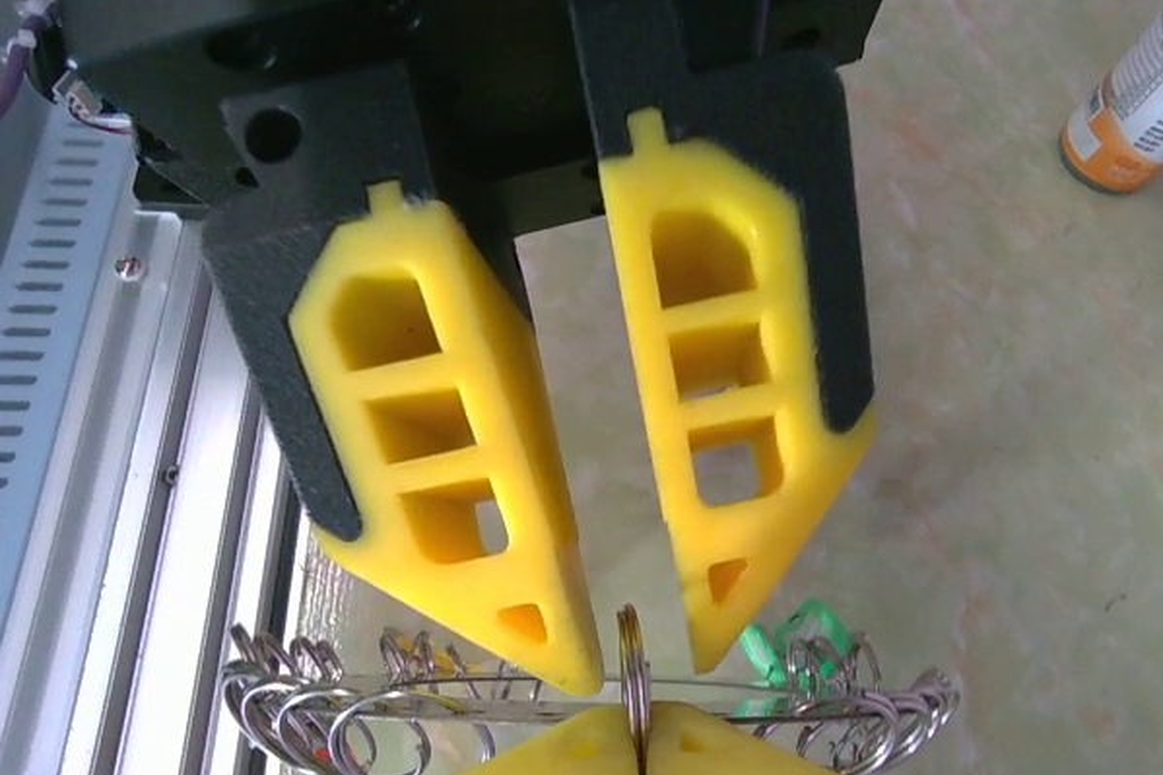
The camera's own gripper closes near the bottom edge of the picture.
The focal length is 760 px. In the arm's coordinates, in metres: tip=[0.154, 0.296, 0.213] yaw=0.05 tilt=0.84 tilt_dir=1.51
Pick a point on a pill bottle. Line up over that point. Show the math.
Pill bottle: pixel (1154, 90)
Going straight down, the gripper lands at: (575, 759)
Offset right in the picture: about 0.260 m
Offset up in the picture: about 0.277 m
Picture right, in the arm's axes = (cos(yaw), sin(yaw)) = (cos(0.05), sin(0.05)) = (0.999, 0.050)
Picture up, in the arm's axes = (-sin(yaw), cos(yaw)) = (-0.050, 0.999)
Move = offset right * picture right + offset up * picture up = 0.260 * (0.999, 0.050) + 0.277 * (-0.050, 0.999) = (0.246, 0.290) m
Target = tip + move = (0.154, 0.296) + (0.246, 0.290) = (0.400, 0.586) m
Length of the move = sqrt(0.246^2 + 0.290^2) = 0.380 m
Lined up to begin with (within 0.02 m)? 0.380 >= 0.02, so no
